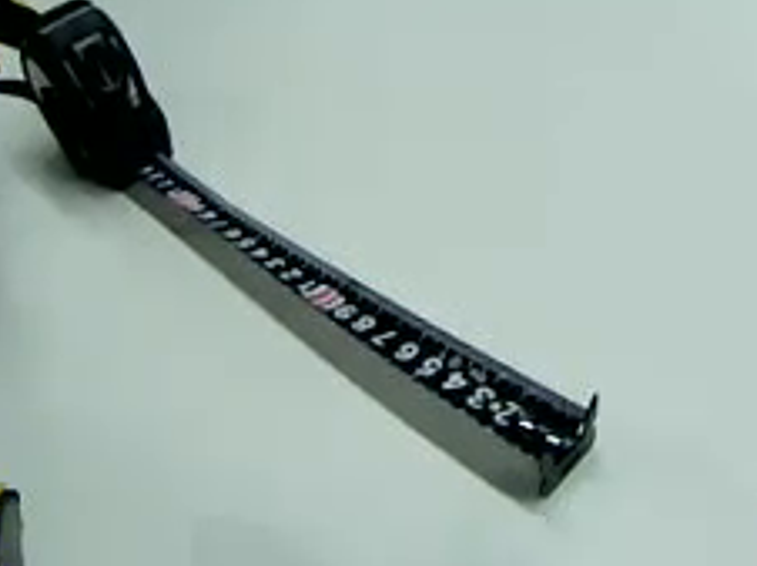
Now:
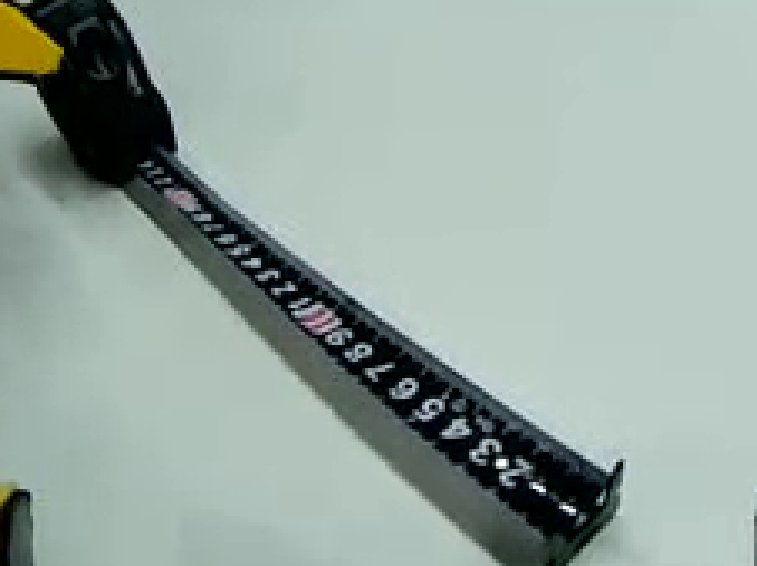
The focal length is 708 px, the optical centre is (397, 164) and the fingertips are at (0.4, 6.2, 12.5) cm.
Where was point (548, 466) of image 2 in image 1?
[538, 415]
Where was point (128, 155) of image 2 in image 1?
[130, 161]
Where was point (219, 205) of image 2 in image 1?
[222, 205]
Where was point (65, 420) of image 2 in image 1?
[74, 420]
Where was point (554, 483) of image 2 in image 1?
[543, 422]
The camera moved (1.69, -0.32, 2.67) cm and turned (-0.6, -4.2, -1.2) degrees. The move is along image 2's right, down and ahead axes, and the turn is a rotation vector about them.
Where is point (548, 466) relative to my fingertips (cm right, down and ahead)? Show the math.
In image 1: (538, 415)
Lens distortion: too large to triangulate
Depth: about 15.0 cm
Right of the camera: about 3.5 cm
Down from the camera: about 7.0 cm
From the fingertips = (right, down, depth) - fingertips = (3.5, 7.0, 15.0) - (0.4, 6.2, 12.5) = (3.1, 0.8, 2.5) cm
Is that point where the fingertips would close? no
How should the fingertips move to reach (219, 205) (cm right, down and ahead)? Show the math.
In image 1: (222, 205)
Lens distortion: small
Without the rotation = (222, 205) rotated by (0.6, 4.2, 1.2) degrees = (276, 194)
Parallax in x = 276 - 219 = 57 px
Pixels from centre = 276 - 397 = -121 px
Depth = (focal length * move right - pixels from centre * move ahead) / parallax = (708 * 1.69 - (-121) * 2.67) / 57 = (1196.52 - (-323.07)) / 57 = 1519.59 / 57 = 26.7 cm
Right of the camera: about -6.9 cm
Down from the camera: about 1.6 cm
From the fingertips = (right, down, depth) - fingertips = (-6.9, 1.6, 26.7) - (0.4, 6.2, 12.5) = (-7.3, -4.6, 14.2) cm
Is that point where the fingertips would close? no
